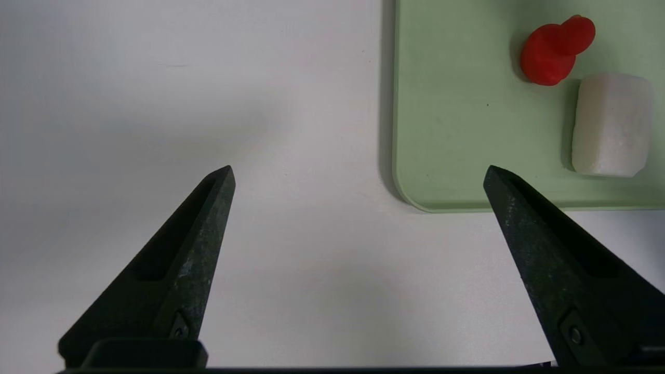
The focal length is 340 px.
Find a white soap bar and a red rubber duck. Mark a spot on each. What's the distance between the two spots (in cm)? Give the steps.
White soap bar: at (615, 97), depth ≈ 27.3 cm
Red rubber duck: at (557, 42), depth ≈ 25.5 cm
Difference in the image plane ≈ 7.1 cm
Depth difference = 27.3 - 25.5 = 1.8 cm
Distance = √(difference in the image plane² + depth difference²) = √(7.1² + 1.8²) = 7.3 cm
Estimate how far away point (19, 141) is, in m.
0.20
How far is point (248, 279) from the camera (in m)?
0.23
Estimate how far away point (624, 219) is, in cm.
32.3
